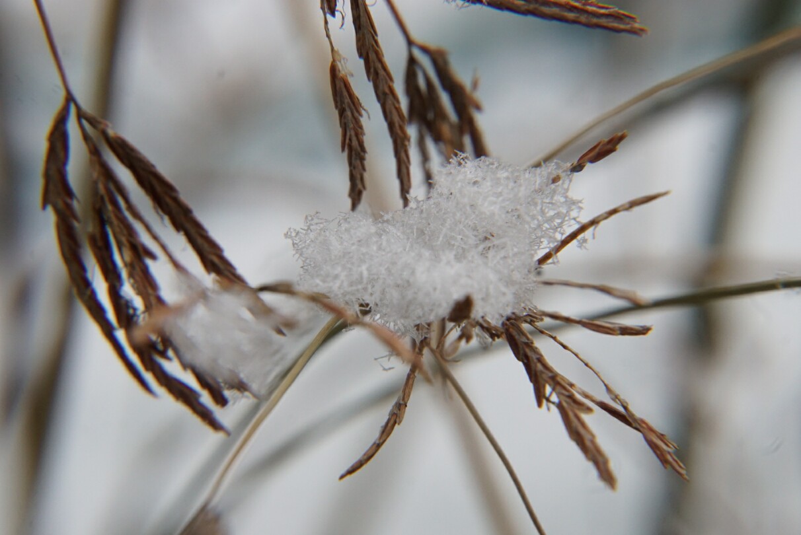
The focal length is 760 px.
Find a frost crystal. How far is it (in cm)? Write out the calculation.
Position in the image: (442, 246)
Endpoints: (301, 285), (579, 207)
Size in the image = √((579 − 301)² + (285 − 207)²) = 289 px
Physical size ≈ 1.8 cm
Distance from the camera = focal length × physical size / size in the image = 760 × 1.8 / 289 = 4.7 cm
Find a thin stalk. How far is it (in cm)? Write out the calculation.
Position in the image: (267, 410)
Endpoints: (199, 512), (335, 317)
Size in the image = √((335 − 199)² + (512 − 317)²) = 238 px
Physical size ≈ 2.0 cm
Distance from the camera = focal length × physical size / size in the image = 760 × 2.0 / 238 = 6.4 cm
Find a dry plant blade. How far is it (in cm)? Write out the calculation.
Position in the image: (71, 234)
Endpoints: (56, 113), (150, 392)
Size in the image = √((150 − 56)² + (392 − 113)²) = 294 px
Physical size ≈ 1.9 cm
Distance from the camera = focal length × physical size / size in the image = 760 × 1.9 / 294 = 4.9 cm
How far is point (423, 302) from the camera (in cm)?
4.5
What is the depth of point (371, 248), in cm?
4.8
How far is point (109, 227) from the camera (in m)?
0.049
